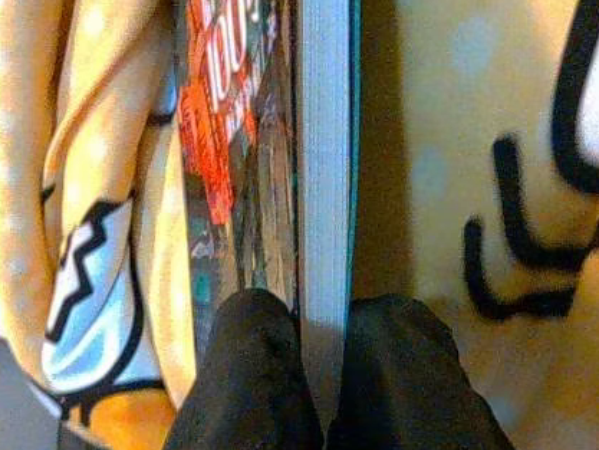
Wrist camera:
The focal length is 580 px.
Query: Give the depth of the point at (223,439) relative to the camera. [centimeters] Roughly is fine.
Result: 6 centimeters.
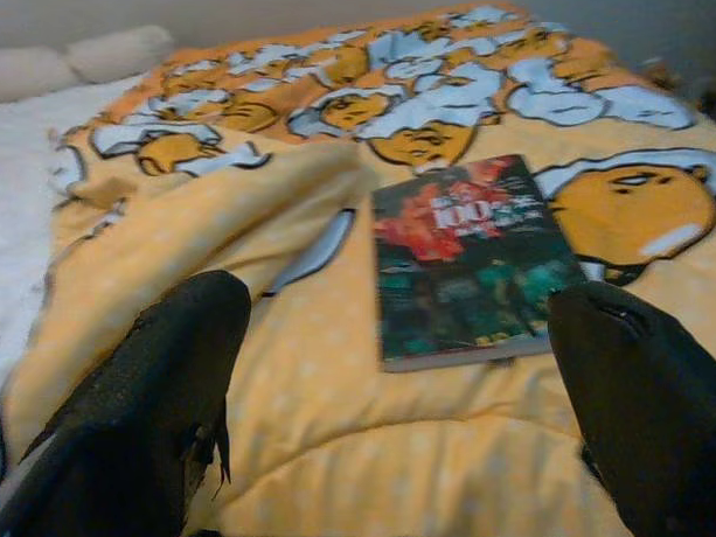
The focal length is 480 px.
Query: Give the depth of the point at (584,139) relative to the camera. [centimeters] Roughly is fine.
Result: 48 centimeters.
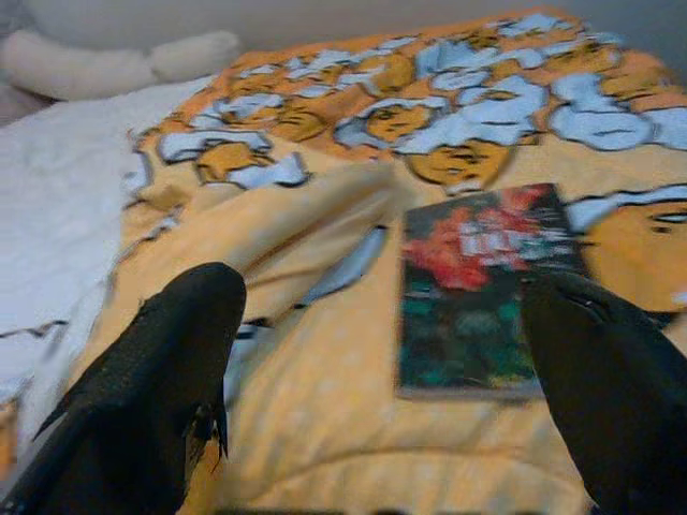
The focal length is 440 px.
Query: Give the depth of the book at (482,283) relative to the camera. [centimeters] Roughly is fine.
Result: 34 centimeters.
